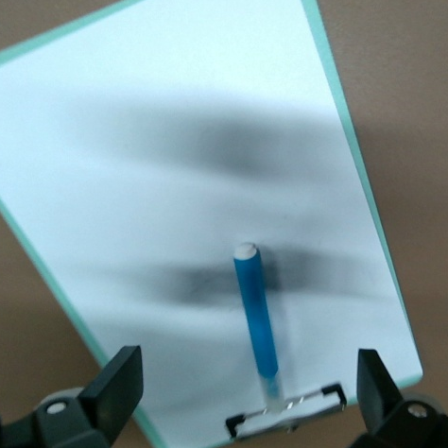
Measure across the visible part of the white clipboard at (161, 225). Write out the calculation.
True size ~ 22.6 cm
Opposite edges: (34, 263), (364, 166)
Size in pixels = sqrt((364 - 34)**2 + (263 - 166)**2) = 344 px
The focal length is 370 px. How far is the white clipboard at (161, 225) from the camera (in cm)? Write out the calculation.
Distance = focal length * true size / size in pixels = 370 * 22.6 / 344 = 24.3 cm
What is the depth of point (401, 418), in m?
0.10
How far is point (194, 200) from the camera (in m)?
0.23
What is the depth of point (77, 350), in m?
0.27
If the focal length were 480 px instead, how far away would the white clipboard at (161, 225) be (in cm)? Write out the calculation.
Distance = focal length * true size / size in pixels = 480 * 22.6 / 344 = 31.5 cm
